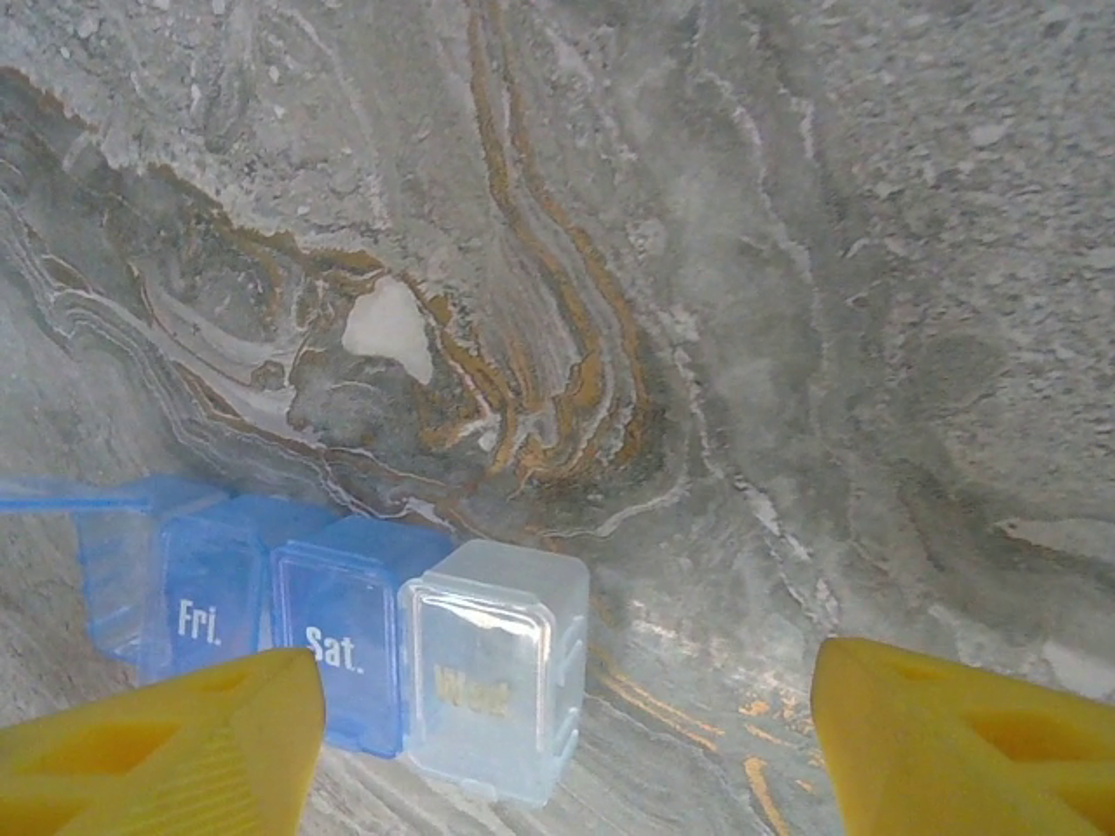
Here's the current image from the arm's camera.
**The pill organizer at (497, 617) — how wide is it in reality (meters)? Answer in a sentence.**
The pill organizer at (497, 617) measures 0.030 m across.

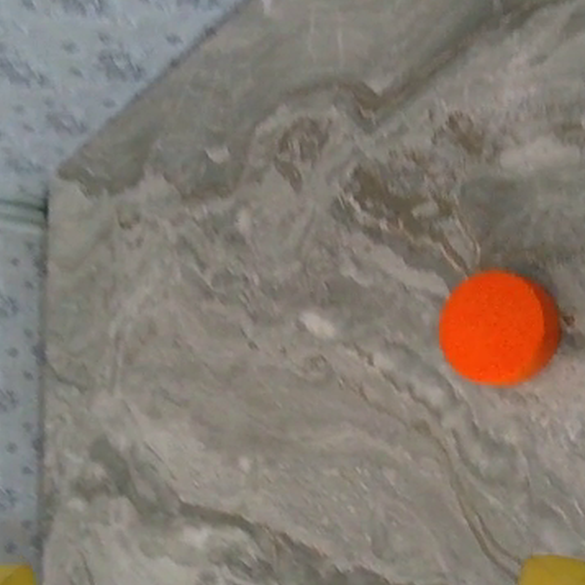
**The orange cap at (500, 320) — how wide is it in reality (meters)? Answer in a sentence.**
The orange cap at (500, 320) measures 0.053 m across.

